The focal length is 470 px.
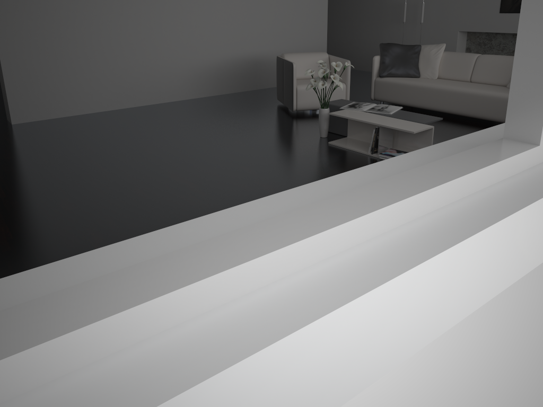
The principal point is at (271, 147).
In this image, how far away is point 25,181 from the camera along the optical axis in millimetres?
3771

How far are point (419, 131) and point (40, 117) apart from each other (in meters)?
4.54

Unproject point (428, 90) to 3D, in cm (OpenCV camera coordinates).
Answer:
(193, -70, 575)

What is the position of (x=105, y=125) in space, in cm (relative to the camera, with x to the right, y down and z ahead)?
(-197, -26, 553)

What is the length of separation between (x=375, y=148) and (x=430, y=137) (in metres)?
0.49

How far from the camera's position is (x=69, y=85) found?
19.4 ft

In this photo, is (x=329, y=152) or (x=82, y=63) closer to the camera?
(x=329, y=152)

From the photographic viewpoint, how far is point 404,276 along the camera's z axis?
1681 mm

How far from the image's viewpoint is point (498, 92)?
5138 mm

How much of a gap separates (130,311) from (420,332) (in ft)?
4.94

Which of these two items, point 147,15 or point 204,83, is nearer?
point 147,15

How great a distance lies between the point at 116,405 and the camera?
22.6 inches

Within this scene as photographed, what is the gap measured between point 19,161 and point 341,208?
411 cm

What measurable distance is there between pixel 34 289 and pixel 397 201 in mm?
723

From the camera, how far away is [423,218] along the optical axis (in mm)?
1059

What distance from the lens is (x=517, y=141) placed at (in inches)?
56.1

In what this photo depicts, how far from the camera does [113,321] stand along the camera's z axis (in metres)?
0.65

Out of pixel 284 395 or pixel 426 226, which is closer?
pixel 426 226

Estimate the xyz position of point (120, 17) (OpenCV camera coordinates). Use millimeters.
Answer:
(-1980, -1704, 6127)

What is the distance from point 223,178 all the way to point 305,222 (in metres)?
2.91

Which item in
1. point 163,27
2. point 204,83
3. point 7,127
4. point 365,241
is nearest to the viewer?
point 365,241

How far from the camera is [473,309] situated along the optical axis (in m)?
2.10

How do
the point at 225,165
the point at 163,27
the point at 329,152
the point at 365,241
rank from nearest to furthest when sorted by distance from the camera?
the point at 365,241 < the point at 225,165 < the point at 329,152 < the point at 163,27
